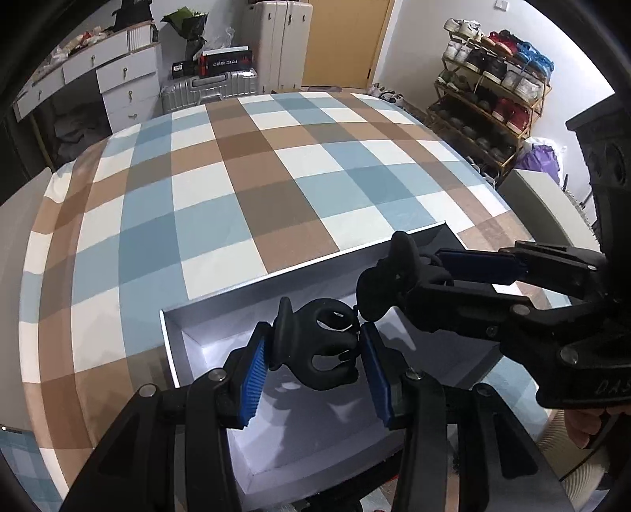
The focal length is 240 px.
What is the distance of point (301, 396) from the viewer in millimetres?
138

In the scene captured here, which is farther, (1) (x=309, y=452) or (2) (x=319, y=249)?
(2) (x=319, y=249)

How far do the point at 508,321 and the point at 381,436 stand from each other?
0.283 feet

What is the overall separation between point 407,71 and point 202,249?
2.17 meters

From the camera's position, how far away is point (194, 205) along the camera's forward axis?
206 mm

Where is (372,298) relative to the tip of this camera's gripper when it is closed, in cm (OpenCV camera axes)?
(2.9, -2.0, -0.9)

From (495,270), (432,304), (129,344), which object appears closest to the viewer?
(432,304)

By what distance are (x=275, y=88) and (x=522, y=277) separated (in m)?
1.47

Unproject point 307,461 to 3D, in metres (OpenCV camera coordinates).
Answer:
(-0.005, 0.112, 0.109)

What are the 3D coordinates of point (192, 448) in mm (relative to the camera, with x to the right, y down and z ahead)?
(-31, 46, 43)

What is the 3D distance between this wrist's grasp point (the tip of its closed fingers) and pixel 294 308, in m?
0.03

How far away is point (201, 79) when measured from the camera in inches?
28.68

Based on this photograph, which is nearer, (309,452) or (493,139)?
(309,452)

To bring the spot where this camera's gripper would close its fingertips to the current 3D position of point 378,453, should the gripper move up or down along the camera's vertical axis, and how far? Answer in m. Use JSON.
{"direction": "down", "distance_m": 0.042}

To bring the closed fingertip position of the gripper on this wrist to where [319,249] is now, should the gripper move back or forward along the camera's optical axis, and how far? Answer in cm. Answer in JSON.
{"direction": "forward", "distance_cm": 6.9}

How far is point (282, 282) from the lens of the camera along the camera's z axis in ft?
0.39

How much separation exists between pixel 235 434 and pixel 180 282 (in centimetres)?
11.7

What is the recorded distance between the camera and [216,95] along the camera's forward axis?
824 mm

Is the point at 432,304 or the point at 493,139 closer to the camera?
the point at 432,304

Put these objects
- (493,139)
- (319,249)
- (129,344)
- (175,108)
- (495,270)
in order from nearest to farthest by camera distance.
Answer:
(495,270) → (129,344) → (319,249) → (175,108) → (493,139)

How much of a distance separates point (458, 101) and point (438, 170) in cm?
142.8

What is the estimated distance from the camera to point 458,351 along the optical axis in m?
0.16

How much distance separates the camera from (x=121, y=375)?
11.9 centimetres

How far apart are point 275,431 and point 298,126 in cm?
36.2

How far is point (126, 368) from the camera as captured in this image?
0.12 m

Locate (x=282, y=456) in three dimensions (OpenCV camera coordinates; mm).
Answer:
(-20, 114, 115)

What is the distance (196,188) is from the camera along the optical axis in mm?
219
